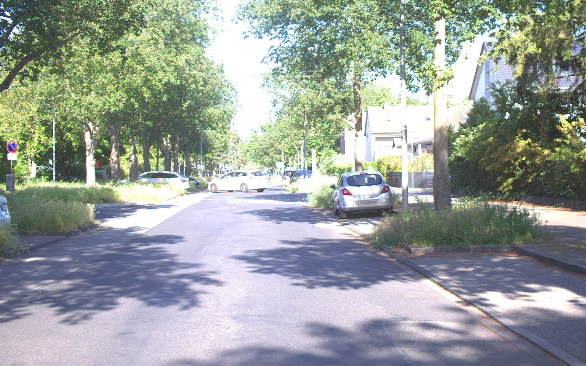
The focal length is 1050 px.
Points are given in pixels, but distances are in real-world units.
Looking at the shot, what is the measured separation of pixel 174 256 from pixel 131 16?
41.1ft

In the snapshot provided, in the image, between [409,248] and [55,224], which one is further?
[55,224]

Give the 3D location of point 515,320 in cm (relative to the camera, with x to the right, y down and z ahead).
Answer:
(233, 146, 1086)

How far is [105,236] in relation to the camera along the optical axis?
80.7ft

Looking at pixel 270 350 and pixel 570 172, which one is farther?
pixel 570 172

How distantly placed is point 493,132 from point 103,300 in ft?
102

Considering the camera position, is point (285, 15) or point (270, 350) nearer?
point (270, 350)

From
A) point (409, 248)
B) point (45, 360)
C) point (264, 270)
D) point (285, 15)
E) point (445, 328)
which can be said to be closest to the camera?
point (45, 360)

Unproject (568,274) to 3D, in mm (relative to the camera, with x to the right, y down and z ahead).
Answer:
(3956, 1352, 14928)

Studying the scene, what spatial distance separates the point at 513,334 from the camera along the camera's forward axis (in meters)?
10.2

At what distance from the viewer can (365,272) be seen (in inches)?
625

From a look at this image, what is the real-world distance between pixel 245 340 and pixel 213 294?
11.3 ft

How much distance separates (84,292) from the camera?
523 inches

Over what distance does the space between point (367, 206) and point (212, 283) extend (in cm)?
1924

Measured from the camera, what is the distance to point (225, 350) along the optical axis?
882cm

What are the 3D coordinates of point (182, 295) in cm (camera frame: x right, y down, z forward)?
(-129, 136, 1240)

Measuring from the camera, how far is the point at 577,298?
12439mm

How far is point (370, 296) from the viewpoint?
12834 mm

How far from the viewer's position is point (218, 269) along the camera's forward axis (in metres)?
15.7

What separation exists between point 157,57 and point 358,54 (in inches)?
530

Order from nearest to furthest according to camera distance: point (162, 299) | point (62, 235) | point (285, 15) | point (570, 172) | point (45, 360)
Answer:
point (45, 360) < point (162, 299) < point (62, 235) < point (570, 172) < point (285, 15)

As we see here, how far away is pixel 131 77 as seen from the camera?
1930 inches

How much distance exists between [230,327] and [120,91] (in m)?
36.1
